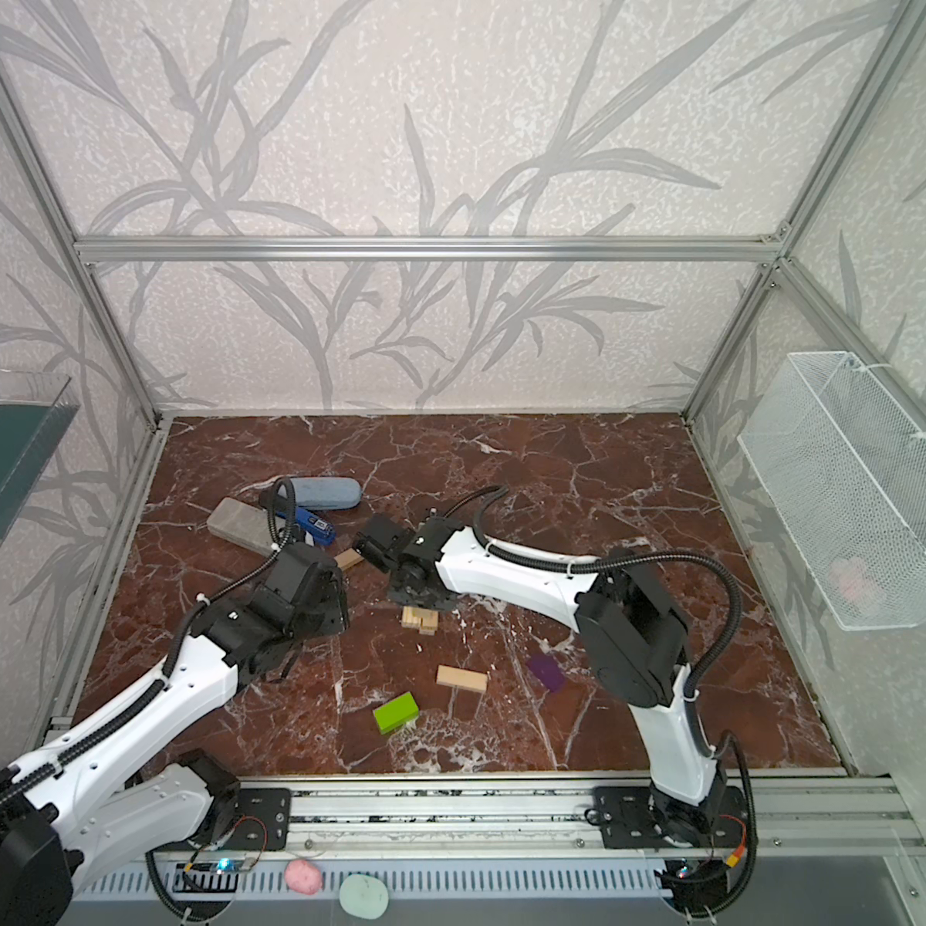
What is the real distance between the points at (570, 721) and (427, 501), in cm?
44.6
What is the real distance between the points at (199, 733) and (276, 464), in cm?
51.5
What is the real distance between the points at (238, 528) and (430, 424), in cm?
45.9
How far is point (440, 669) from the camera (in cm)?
87.5
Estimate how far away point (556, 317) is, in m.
1.111
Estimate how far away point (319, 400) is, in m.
1.262
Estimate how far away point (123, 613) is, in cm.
94.9
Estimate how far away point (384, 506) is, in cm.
109.0
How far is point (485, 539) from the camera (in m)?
0.634
